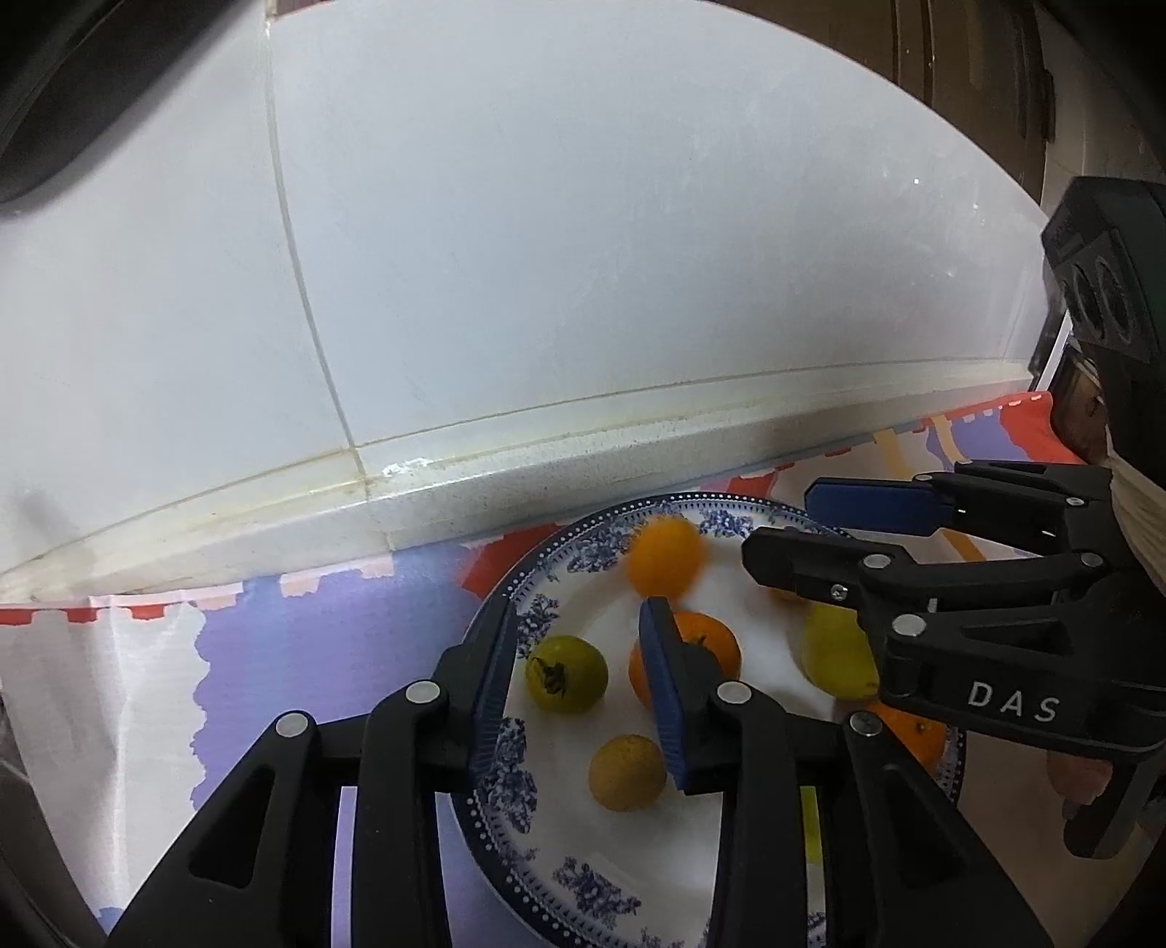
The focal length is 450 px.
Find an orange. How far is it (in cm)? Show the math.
Location: (665, 554)
Opposite edges: (644, 597), (683, 518)
Size in the image = √((683 − 644)² + (597 − 518)²) = 88 px
Physical size ≈ 3.8 cm
Depth = focal length × physical size / size in the image = 450 × 3.8 / 88 = 19.4 cm
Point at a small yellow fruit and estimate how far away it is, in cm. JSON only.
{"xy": [625, 775], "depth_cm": 12.2}
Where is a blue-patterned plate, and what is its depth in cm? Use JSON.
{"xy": [584, 873], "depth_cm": 10.7}
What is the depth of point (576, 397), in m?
0.201
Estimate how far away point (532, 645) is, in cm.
17.1
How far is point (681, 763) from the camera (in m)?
0.069
